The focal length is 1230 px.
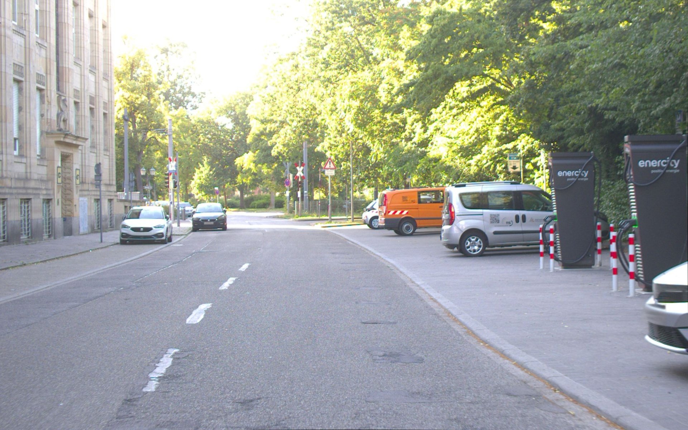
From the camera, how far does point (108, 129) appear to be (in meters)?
57.3

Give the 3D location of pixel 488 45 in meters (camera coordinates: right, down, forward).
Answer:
(5.34, -5.95, 44.66)

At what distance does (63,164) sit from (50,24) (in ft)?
17.6

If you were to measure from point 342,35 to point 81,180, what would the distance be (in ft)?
84.8

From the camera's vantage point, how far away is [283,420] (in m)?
8.85

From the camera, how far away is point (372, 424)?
8.69 m

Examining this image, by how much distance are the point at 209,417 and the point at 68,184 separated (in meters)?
40.0

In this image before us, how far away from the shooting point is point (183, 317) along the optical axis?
16764 millimetres

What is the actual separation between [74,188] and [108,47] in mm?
9463

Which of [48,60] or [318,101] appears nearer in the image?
[48,60]

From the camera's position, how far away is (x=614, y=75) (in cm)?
3009

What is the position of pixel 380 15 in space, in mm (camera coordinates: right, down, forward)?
(2149, -10665, 67456)

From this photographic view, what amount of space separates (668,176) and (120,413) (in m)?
11.6

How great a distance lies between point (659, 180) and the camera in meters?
18.4

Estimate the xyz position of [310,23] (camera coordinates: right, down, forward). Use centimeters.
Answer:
(-196, -1162, 7689)

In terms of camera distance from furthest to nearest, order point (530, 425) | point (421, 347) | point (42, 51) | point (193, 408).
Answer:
point (42, 51)
point (421, 347)
point (193, 408)
point (530, 425)

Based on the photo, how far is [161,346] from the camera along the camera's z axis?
525 inches

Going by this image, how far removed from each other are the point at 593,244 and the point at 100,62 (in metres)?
34.7

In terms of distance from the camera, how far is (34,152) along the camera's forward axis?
4398 cm

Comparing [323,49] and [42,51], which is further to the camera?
[323,49]

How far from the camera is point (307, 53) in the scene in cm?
7559

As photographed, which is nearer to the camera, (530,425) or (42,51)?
(530,425)

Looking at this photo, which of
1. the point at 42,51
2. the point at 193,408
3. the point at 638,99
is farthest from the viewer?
the point at 42,51
